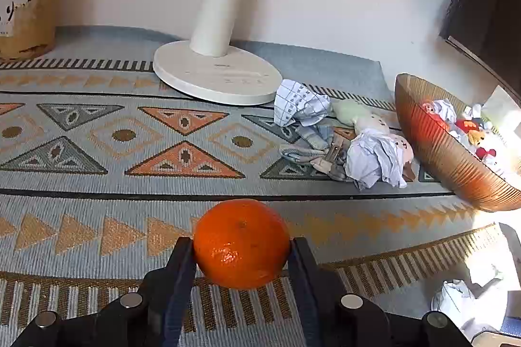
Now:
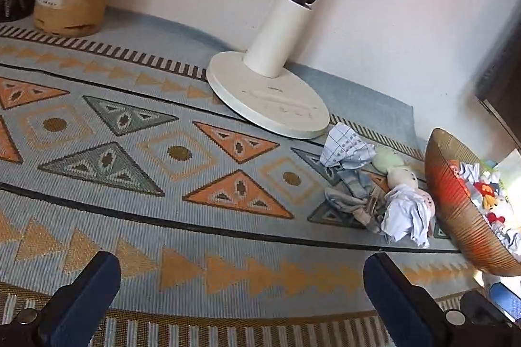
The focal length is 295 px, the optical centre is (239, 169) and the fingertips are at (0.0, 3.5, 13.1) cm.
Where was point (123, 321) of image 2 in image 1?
[65, 288]
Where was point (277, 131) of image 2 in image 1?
[226, 102]
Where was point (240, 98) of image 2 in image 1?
[184, 79]
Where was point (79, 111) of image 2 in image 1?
[32, 117]
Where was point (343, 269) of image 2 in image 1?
[304, 220]
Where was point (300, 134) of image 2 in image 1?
[250, 100]
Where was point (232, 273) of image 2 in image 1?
[175, 234]
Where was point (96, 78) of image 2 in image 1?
[48, 87]
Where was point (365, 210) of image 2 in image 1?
[325, 159]
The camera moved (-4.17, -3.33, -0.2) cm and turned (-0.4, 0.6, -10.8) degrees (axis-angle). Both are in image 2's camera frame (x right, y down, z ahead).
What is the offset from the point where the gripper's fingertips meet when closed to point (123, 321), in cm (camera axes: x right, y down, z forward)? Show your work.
In image 1: (65, 288)
Lens distortion: too large to triangulate
Depth by eye ≈ 12.2 cm
Right of the camera ≈ -5.7 cm
Down from the camera ≈ 7.4 cm
From the fingertips = (right, down, depth) − fingertips = (-5.7, 7.4, 12.2) − (0.0, 3.5, 13.1) = (-5.7, 3.9, -0.9) cm
Between the fingers? no
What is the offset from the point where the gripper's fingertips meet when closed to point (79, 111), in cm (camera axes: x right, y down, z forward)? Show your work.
In image 1: (32, 117)
Lens distortion: too large to triangulate
Depth by eye ≈ 20.6 cm
Right of the camera ≈ -12.8 cm
Down from the camera ≈ -4.7 cm
From the fingertips = (right, down, depth) − fingertips = (-12.8, -4.7, 20.6) − (0.0, 3.5, 13.1) = (-12.8, -8.2, 7.5) cm
Between the fingers? no
